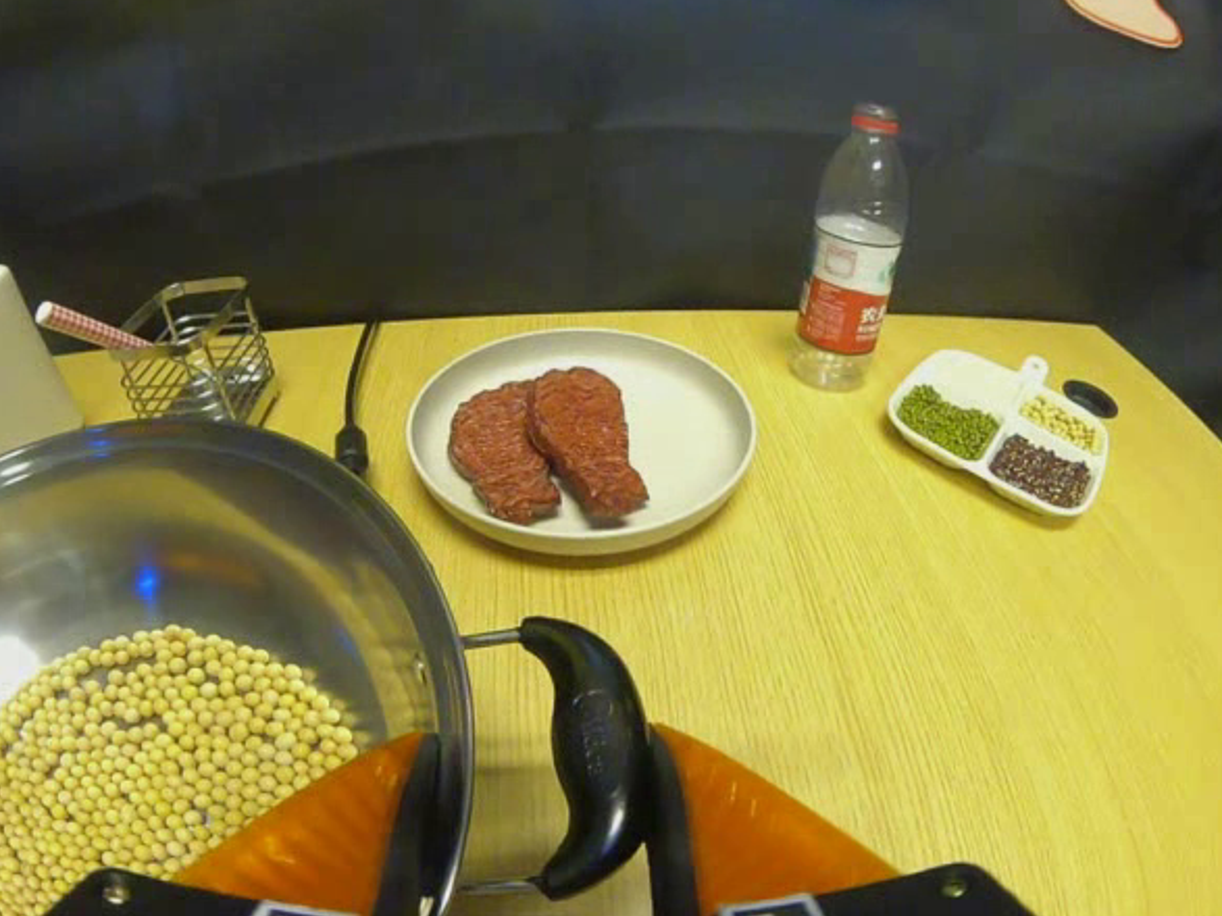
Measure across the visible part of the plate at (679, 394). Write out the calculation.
True span: about 20.5 cm
Opposite edges: (409, 442), (754, 442)
Span in pixels = 754 - 409 = 345 px
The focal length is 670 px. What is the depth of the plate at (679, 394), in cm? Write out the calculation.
Depth = focal length * true span / span in pixels = 670 * 20.5 / 345 = 39.8 cm
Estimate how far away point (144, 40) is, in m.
0.354
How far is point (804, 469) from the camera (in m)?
0.383
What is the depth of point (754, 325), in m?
0.520
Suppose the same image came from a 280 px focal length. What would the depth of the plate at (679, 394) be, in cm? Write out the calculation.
Depth = focal length * true span / span in pixels = 280 * 20.5 / 345 = 16.6 cm
